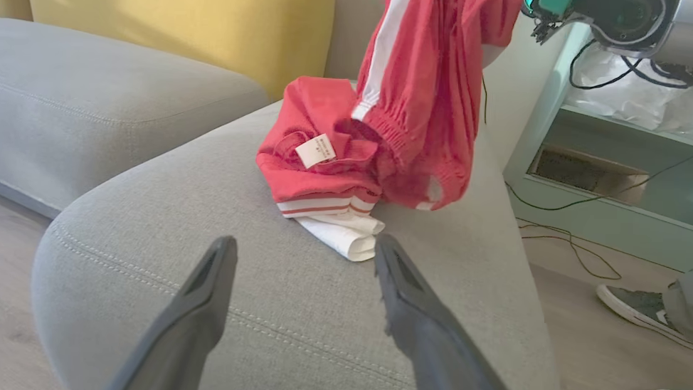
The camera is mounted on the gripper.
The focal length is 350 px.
The camera sees the pale green cabinet at (620, 222) at a depth of 123.7 cm.
Measured from the camera, the farther of pixel (183, 192) and the grey-green seat at (259, 328) is pixel (183, 192).
From the camera's viewpoint, the closer of the white tag at (316, 150) and pixel (611, 84) is the white tag at (316, 150).
The distance from the camera to pixel (596, 82) is 114.2 cm.
The segment joining pixel (72, 42) and the white tag at (316, 150) has a length of 94.4 cm.
The grey-green seat at (259, 328) and the pale green cabinet at (620, 222) sit about 138.6 cm from each other.
